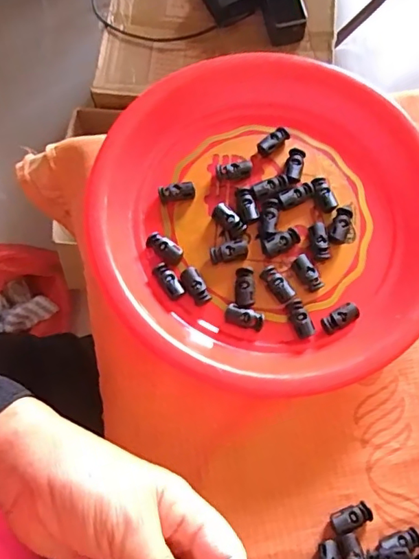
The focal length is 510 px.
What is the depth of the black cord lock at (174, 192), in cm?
38.5
